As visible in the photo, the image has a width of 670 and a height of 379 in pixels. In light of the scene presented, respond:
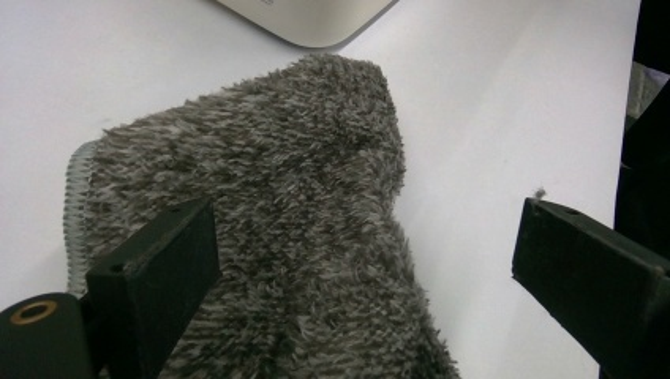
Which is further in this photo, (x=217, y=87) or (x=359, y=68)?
(x=217, y=87)

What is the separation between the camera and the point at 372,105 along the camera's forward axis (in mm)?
151

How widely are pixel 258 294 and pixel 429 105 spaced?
0.159m

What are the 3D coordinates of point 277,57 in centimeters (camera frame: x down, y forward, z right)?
(-8.4, 21.6, -3.7)

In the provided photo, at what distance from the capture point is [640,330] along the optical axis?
2.39 inches

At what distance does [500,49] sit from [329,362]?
0.257m

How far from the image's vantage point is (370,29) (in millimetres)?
245

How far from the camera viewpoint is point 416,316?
3.86 inches

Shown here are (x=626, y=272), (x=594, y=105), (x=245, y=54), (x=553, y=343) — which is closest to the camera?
(x=626, y=272)

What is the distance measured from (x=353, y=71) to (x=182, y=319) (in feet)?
0.403

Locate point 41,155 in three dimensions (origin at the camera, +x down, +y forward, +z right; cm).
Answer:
(-1.6, 15.9, -13.7)

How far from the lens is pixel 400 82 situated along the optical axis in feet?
0.725

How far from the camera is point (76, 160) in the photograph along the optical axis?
0.094 meters

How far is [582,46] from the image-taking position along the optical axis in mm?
277

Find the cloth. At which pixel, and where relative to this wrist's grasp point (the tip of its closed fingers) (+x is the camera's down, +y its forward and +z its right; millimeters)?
[261, 229], offset (6, 4, -35)

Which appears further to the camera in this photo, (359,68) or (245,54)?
(245,54)

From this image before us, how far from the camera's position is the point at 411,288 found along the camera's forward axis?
102 millimetres

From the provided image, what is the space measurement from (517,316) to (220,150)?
14.5 centimetres
